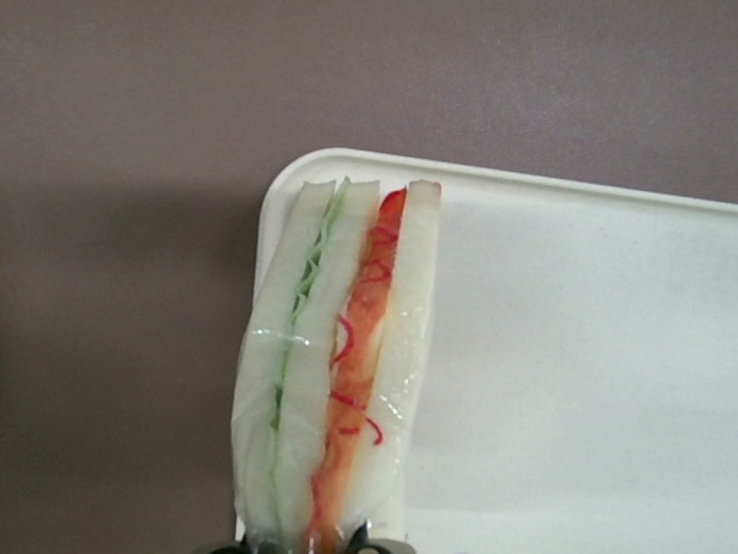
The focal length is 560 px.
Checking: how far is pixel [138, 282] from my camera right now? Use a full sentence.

The estimated depth of pixel [138, 282] from the camera is 0.27 m.

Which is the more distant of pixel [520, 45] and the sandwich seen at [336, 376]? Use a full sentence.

For pixel [520, 45] versus the sandwich seen at [336, 376], the deeper object is pixel [520, 45].

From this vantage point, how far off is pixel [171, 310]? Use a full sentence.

Pixel [171, 310] lies at roughly 0.27 m from the camera.

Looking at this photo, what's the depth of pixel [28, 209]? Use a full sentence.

From the viewpoint of this photo, pixel [28, 209] is 0.27 m away.

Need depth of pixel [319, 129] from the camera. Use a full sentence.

The depth of pixel [319, 129] is 0.26 m.

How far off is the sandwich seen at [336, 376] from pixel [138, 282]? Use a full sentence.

The vector from pixel [138, 282] to the sandwich seen at [336, 376] has a length of 0.16 m.

